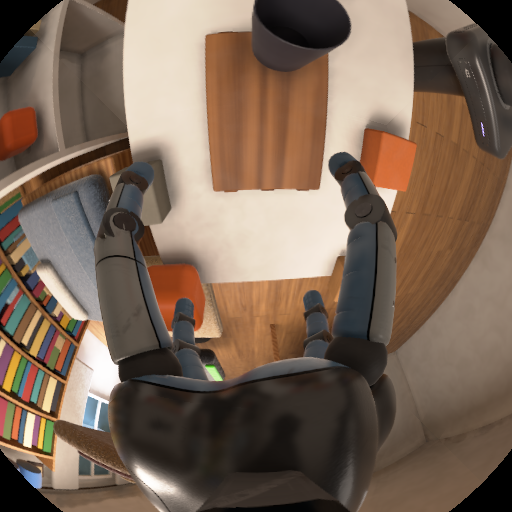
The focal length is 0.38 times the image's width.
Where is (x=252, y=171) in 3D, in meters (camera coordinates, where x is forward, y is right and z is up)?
(0.295, -0.006, 0.138)

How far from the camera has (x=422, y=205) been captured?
1.122 m

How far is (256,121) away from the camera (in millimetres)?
243

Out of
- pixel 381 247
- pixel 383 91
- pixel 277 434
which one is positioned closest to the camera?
pixel 277 434

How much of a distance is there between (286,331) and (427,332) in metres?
3.358

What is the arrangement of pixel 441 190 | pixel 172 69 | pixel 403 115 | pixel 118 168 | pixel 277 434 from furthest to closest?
1. pixel 441 190
2. pixel 118 168
3. pixel 403 115
4. pixel 172 69
5. pixel 277 434

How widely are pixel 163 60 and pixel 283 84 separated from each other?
0.197 meters

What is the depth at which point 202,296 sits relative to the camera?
431mm

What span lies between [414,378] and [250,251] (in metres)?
5.123

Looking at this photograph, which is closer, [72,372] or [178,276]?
[178,276]

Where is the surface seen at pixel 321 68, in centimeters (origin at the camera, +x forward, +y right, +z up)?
(18.5, 10.1, 28.9)

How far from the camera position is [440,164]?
0.887 m

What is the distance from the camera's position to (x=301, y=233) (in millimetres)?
395

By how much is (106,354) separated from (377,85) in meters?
3.920

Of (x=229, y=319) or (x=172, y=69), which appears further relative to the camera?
(x=229, y=319)

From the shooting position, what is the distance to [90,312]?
1.033 m

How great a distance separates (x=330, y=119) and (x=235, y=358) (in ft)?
9.180

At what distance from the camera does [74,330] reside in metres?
1.279

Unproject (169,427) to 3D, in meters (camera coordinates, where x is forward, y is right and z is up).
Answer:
(0.024, -0.017, -0.033)

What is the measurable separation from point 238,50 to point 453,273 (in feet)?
11.411

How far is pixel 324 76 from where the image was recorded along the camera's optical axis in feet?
0.635

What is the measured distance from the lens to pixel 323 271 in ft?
1.549

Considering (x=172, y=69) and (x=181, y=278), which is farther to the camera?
(x=181, y=278)
